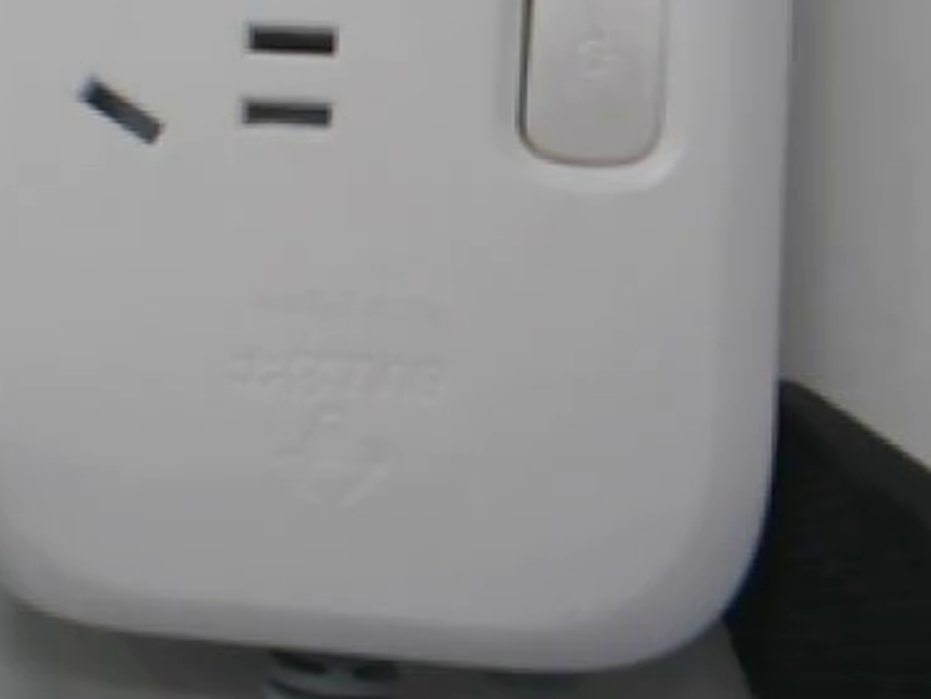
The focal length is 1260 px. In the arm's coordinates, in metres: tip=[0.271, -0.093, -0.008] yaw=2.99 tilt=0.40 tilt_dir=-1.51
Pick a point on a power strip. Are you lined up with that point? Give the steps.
Power strip: pixel (374, 124)
Going straight down, the gripper lands at: (360, 526)
Gap right in the picture: about 0.002 m
Gap up in the picture: about 0.037 m
Picture right, in the arm's axes = (cos(yaw), sin(yaw)) = (cos(2.99), sin(2.99)) = (-0.989, 0.151)
Picture up, in the arm's axes = (-sin(yaw), cos(yaw)) = (-0.151, -0.989)
Move = gap right * picture right + gap up * picture up = 0.002 * (-0.989, 0.151) + 0.037 * (-0.151, -0.989) = (-0.008, -0.036) m
New position = tip + move = (0.271, -0.093) + (-0.008, -0.036) = (0.263, -0.129) m
Length of the move = sqrt((-0.008)^2 + (-0.036)^2) = 0.037 m
Lined up (within 0.02 m)? 0.037 >= 0.02, so no
